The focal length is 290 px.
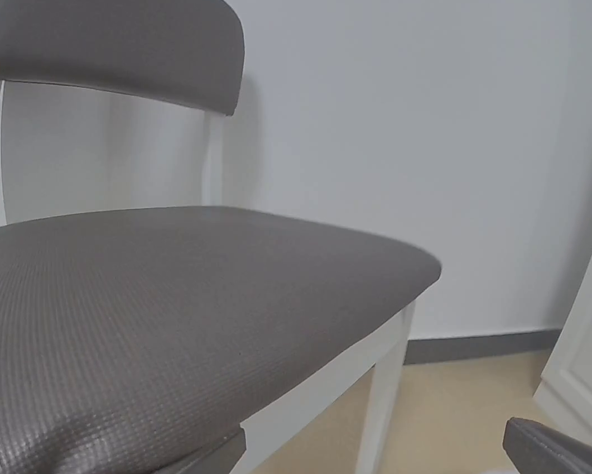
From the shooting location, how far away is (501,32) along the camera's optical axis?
500 millimetres

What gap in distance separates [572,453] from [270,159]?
0.608m

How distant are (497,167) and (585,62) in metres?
0.445

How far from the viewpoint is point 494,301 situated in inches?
25.79

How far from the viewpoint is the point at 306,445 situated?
51.7 centimetres

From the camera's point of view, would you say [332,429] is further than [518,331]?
No

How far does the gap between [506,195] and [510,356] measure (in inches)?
23.39

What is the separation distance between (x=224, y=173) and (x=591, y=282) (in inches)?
34.78

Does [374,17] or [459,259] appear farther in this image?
[459,259]

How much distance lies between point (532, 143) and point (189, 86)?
736 mm

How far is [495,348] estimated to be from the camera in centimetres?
68.6

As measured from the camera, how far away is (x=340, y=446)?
1.658 ft

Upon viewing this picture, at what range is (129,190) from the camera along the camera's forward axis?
59.9 cm

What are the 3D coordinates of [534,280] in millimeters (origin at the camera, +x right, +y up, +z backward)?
(672, -105, -638)

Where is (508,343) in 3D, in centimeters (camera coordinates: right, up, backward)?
(63.4, -31.3, -68.1)

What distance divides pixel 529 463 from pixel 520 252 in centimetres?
77.5

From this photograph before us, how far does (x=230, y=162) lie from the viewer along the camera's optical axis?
59.8 centimetres

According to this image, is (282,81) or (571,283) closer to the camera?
(282,81)

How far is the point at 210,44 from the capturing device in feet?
1.373

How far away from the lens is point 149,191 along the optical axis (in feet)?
1.978

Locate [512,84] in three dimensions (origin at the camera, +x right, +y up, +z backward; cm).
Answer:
(47.6, 38.6, -52.7)
